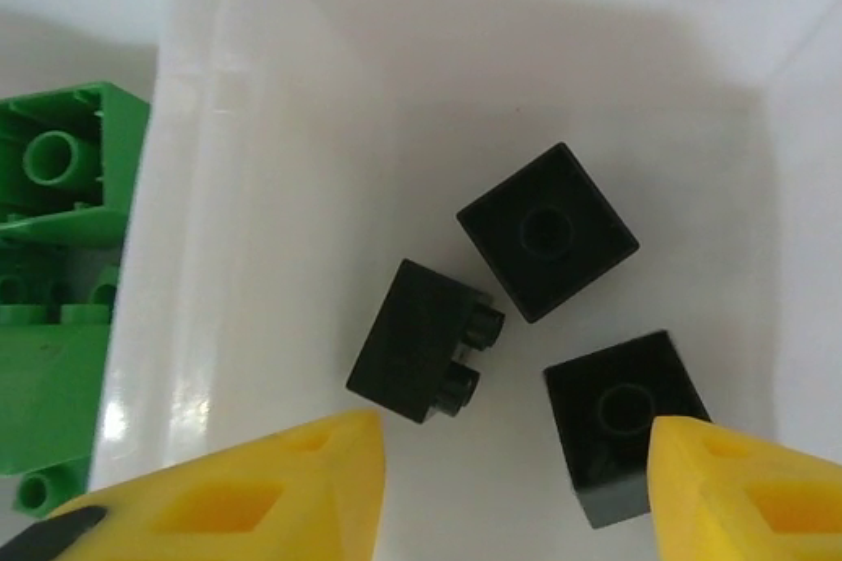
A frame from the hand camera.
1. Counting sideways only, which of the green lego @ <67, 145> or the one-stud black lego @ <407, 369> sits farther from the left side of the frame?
the one-stud black lego
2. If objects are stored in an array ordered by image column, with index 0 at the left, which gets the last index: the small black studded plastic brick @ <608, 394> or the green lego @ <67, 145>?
the small black studded plastic brick
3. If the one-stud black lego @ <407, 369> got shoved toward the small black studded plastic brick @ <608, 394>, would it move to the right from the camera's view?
yes
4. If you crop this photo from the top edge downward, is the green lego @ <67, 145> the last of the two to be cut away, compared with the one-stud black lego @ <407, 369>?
no
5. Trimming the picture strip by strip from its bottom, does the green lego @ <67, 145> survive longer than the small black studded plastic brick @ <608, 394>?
yes
